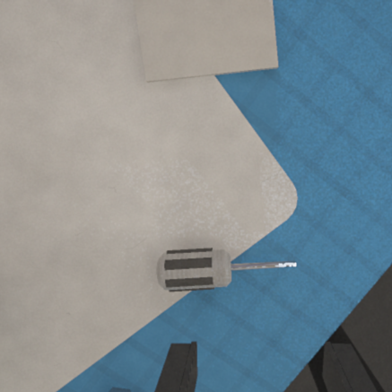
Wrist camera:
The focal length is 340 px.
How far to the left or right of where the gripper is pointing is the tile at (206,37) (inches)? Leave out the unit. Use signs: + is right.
-1.0
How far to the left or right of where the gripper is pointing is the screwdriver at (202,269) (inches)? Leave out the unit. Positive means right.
-1.1
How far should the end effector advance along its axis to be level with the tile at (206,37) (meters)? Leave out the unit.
0.084
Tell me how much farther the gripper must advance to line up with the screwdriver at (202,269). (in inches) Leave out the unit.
2.4
